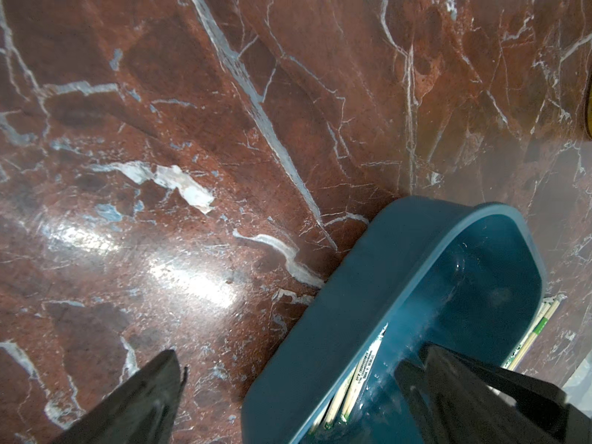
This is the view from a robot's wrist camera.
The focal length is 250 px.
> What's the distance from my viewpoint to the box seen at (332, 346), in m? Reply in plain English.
Looking through the camera, the box seen at (332, 346) is about 0.139 metres away.
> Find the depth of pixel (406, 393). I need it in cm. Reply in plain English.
The camera is separated from pixel (406, 393) by 16.7 centimetres.
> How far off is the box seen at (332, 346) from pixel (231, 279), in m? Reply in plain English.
The segment joining pixel (231, 279) and the box seen at (332, 346) has a length of 0.071 metres.
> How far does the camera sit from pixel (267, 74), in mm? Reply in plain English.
The camera sees pixel (267, 74) at a depth of 129 millimetres.
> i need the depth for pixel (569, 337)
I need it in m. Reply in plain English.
In this image, the depth of pixel (569, 337) is roughly 0.467 metres.
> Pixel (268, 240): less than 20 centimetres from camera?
Yes.
